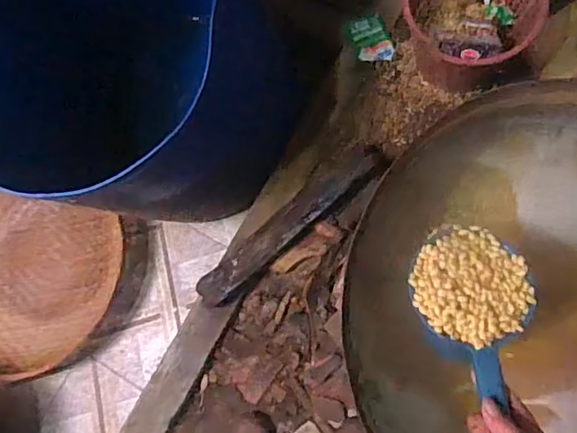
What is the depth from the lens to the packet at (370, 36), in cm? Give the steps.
Edge pixels: (347, 39), (392, 39)
Physical span across the view ≈ 11.4 cm
Span in the image = 392 − 347 = 45 px
Focal length ≈ 530 px
Distance = focal length × physical span / span in the image = 530 × 11.4 / 45 = 134.3 cm
